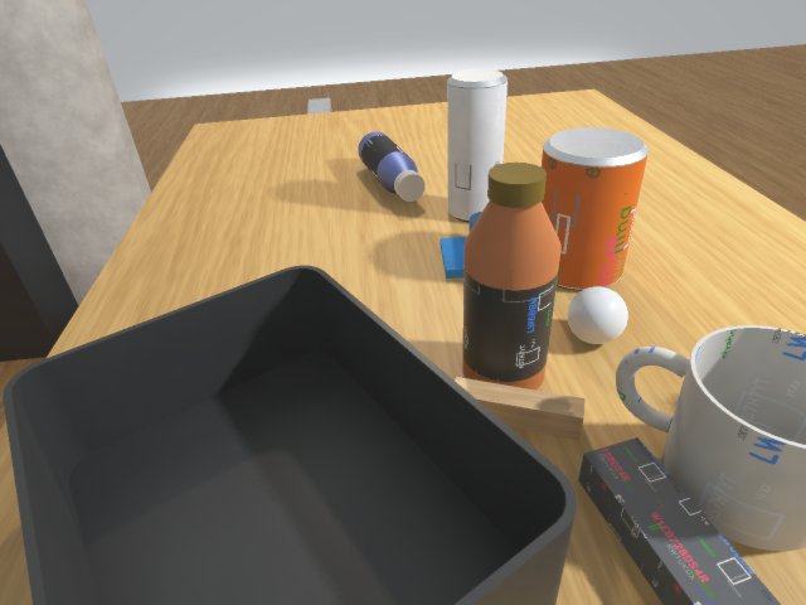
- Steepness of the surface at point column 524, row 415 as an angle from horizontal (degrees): 90
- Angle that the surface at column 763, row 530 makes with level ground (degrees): 89
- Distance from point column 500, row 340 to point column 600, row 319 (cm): 8.4
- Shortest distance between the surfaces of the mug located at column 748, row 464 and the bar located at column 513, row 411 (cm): 1.9
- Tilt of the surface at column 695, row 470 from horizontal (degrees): 89
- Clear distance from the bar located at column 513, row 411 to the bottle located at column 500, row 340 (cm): 0.6
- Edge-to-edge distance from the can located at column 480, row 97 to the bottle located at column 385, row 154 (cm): 2.8
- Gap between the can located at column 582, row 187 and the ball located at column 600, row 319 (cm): 3.6
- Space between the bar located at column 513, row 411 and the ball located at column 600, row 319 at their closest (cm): 6.2
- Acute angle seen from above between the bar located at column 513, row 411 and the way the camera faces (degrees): 71
